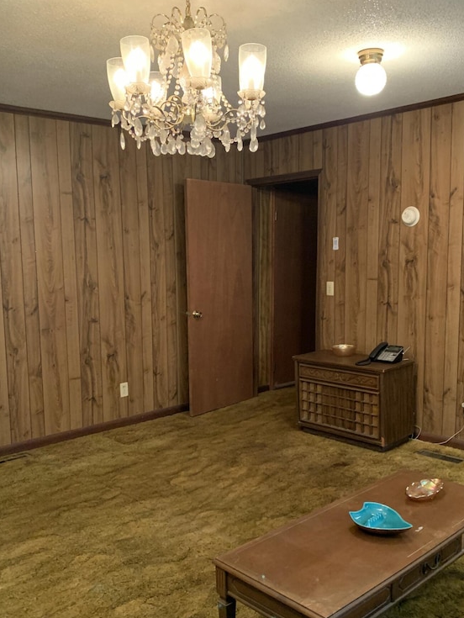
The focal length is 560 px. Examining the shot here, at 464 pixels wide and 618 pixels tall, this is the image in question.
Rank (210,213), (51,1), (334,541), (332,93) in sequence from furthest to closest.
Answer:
(210,213) > (332,93) > (51,1) > (334,541)

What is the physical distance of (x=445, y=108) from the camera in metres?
3.98

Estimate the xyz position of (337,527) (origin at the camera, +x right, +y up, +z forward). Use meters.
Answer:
(0.39, -0.80, 2.04)

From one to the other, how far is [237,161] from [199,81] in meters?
3.32

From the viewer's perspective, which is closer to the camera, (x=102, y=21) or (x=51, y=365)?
(x=102, y=21)

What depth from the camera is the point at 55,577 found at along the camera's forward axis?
2.45 metres

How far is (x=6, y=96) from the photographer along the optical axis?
3.70 metres

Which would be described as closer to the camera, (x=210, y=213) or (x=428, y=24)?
(x=428, y=24)

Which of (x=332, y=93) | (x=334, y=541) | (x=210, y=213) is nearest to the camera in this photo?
(x=334, y=541)

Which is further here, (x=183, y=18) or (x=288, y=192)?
(x=288, y=192)

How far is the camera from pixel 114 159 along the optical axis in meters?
4.53

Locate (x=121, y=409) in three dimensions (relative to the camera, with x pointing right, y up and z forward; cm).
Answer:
(-92, -84, 469)

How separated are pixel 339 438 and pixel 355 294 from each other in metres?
1.19

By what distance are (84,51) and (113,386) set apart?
8.51 feet

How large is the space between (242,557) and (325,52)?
8.20 ft

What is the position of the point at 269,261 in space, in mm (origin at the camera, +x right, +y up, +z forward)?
(380, 476, 5705)

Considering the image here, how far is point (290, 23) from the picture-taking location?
2630 millimetres

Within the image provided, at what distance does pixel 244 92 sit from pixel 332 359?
2.47m

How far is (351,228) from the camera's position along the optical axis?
15.2 ft

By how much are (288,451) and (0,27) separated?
10.1ft

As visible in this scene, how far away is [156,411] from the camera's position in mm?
4900

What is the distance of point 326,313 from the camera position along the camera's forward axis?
192 inches

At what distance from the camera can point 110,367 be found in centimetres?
459
